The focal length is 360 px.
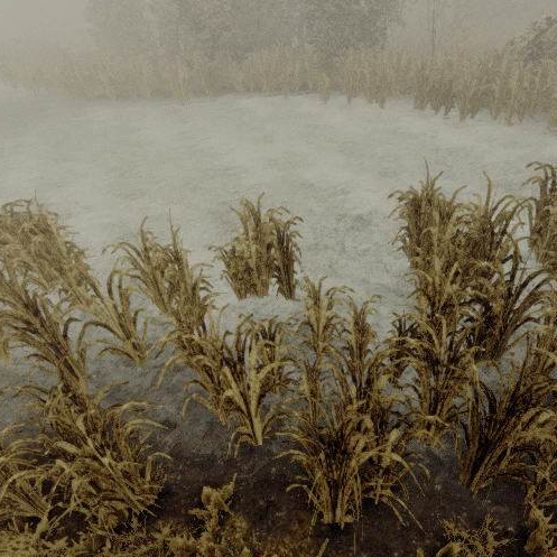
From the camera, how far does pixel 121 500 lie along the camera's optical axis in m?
3.71

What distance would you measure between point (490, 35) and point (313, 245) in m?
32.4

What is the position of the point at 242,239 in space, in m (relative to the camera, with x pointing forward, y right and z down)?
(5.62, -0.53, -0.61)

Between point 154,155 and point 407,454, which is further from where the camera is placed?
point 154,155

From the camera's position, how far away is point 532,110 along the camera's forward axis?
39.6 feet

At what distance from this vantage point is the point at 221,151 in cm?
1283

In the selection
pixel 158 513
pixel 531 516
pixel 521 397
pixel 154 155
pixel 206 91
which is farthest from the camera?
pixel 206 91

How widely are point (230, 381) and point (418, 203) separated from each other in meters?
4.20

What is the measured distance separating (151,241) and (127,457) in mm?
3175

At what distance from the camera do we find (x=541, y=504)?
324cm

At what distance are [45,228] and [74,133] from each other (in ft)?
38.7

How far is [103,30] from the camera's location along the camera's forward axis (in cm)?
2667

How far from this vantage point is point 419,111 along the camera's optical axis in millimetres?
14167

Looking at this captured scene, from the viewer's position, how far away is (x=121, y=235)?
8890 millimetres

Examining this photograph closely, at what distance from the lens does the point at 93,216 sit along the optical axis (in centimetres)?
984

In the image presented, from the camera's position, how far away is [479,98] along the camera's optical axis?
12.3 m

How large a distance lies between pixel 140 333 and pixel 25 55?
28.3 metres

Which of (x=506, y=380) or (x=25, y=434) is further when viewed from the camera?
(x=25, y=434)

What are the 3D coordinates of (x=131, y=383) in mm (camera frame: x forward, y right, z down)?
(5347, -2077, 1512)

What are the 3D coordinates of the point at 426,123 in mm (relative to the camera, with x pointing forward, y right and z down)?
(12995, 5577, -5792)

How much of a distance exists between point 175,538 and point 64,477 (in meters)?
1.13

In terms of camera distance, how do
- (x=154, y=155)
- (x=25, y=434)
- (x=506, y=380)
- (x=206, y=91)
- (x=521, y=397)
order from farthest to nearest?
(x=206, y=91) → (x=154, y=155) → (x=25, y=434) → (x=506, y=380) → (x=521, y=397)
